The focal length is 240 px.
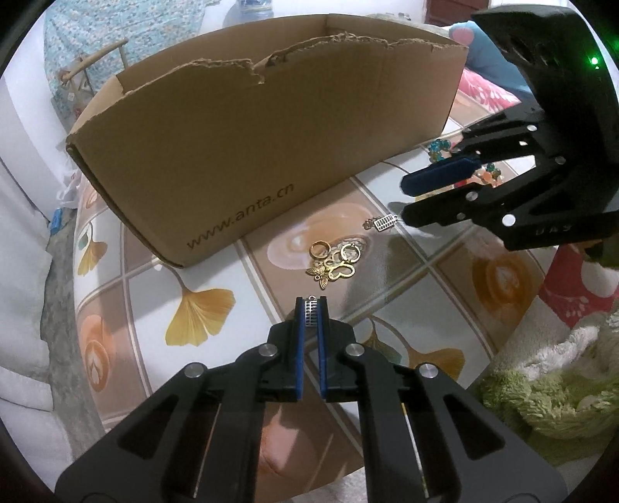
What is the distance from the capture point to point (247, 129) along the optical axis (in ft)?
0.318

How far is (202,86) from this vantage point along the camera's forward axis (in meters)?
0.068

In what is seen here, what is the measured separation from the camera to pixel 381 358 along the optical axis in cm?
7.5

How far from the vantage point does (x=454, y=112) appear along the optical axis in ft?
0.818

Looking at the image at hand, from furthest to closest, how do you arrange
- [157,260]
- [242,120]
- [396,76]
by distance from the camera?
1. [157,260]
2. [396,76]
3. [242,120]

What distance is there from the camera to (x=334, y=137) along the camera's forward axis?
5.35 inches

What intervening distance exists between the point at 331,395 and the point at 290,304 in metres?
0.071

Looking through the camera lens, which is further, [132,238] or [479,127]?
[132,238]

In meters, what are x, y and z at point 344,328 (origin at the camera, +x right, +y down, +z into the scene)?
(0.014, 0.035, 0.097)

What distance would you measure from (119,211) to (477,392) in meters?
0.215

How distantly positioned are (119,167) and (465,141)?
8.06 inches

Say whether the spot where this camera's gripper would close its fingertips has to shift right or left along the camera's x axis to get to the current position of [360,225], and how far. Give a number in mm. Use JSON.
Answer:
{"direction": "right", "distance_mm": 34}

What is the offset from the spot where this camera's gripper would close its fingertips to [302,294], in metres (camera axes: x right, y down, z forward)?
(-0.005, -0.007, 0.007)

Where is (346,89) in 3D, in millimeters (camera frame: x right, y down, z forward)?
(19, -87, 109)

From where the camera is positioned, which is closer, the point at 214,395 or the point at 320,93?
the point at 214,395

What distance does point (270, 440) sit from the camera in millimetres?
93

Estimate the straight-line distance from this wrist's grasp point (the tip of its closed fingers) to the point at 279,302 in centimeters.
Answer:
1.9

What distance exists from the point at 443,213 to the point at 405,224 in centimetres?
3.9

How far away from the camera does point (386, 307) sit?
0.131 metres

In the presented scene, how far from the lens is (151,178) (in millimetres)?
84

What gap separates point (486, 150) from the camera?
120mm

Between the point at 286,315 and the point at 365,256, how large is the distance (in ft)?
0.200

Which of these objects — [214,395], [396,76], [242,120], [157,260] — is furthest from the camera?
[157,260]

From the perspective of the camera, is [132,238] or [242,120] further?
[132,238]

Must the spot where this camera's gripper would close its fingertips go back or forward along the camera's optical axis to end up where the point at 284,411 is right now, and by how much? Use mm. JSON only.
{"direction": "back", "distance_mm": 29}

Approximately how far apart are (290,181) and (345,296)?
0.255ft

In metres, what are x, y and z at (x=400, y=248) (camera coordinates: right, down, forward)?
(0.059, 0.001, 0.151)
